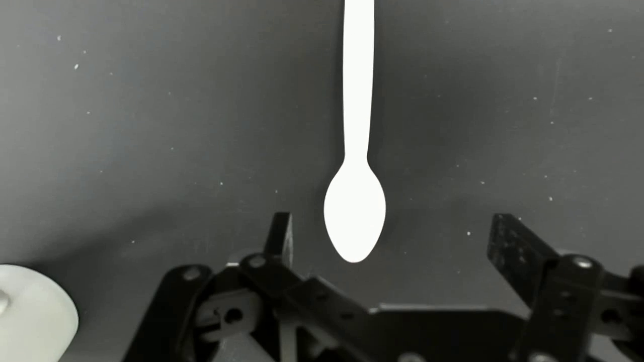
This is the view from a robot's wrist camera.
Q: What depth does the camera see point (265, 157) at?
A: 19.0 centimeters.
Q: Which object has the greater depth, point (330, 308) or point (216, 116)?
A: Point (216, 116) is deeper.
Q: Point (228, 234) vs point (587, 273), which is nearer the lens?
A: Point (587, 273) sits closer.
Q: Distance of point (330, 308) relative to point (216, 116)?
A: Just about 12.6 centimeters.
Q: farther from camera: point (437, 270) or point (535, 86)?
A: Point (437, 270) lies farther out.
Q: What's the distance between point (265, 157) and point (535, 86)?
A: I get 13.4 centimeters.
